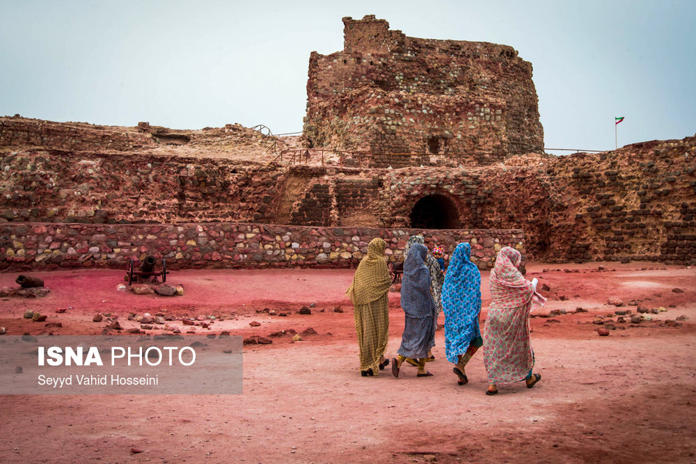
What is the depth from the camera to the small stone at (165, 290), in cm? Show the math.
Opposite edges: (154, 288), (176, 290)
Actual span across the line of sight ≈ 39.0 cm
Apparent span = √((176 − 154)² + (290 − 288)²) = 22 px
Focal length ≈ 640 px
Distance = focal length × actual span ÷ apparent span = 640 × 39.0 ÷ 22 = 1134.5 cm
